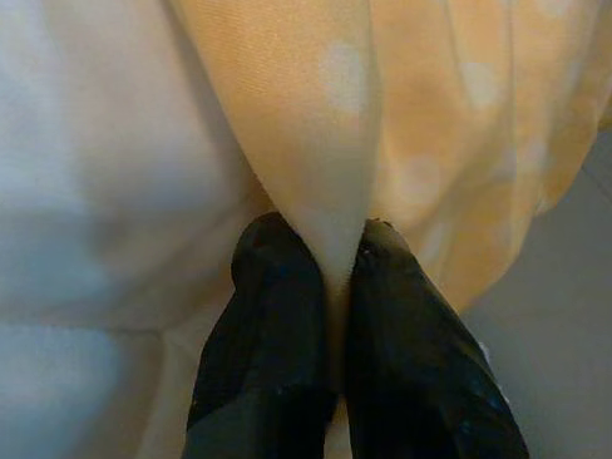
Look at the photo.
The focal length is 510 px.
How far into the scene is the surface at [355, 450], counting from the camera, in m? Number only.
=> 0.070
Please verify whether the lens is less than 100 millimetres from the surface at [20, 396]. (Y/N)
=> Y
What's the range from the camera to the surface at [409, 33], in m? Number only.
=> 0.097
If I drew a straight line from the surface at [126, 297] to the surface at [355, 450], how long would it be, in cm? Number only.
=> 4.4
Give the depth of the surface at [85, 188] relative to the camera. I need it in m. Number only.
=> 0.076
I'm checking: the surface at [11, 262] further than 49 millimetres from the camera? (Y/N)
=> Y
